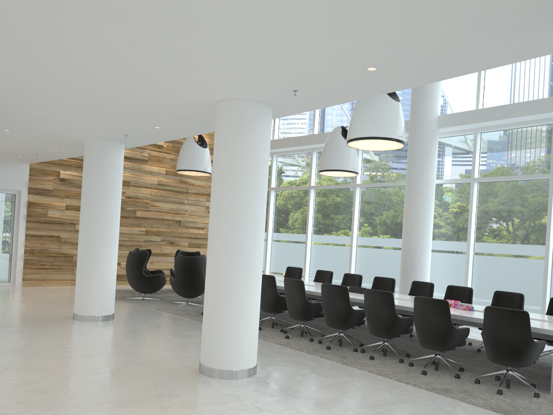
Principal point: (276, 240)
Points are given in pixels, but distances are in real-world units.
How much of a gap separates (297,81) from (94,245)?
5016 millimetres

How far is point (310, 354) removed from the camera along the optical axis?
670cm

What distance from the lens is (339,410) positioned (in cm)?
451

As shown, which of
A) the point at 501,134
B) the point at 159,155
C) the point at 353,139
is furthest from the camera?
the point at 159,155

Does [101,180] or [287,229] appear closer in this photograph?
[101,180]

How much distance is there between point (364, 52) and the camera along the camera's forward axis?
3.81 meters

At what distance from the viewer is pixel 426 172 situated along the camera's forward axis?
10.6 m

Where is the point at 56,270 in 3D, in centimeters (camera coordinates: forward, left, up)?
(1256, 577, -78)

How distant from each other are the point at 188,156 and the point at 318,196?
413 cm

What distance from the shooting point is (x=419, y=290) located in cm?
894

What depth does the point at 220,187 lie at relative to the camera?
17.5 feet

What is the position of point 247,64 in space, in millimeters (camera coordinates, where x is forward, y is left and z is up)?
(4226, 260, 1558)

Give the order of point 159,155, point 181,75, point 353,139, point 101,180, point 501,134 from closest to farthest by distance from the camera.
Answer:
point 181,75 < point 353,139 < point 101,180 < point 501,134 < point 159,155

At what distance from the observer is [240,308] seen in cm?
530

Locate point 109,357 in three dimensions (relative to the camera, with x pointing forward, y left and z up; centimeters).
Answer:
(586, 204, -143)

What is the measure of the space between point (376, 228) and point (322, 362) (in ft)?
22.1

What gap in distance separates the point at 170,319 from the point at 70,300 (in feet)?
9.40

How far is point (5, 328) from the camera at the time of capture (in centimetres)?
711

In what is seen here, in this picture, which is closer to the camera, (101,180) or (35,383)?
(35,383)

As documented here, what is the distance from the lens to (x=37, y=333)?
274 inches

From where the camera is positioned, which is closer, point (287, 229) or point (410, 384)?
point (410, 384)

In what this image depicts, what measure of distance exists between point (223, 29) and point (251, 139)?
5.93 feet

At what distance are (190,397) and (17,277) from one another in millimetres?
9291
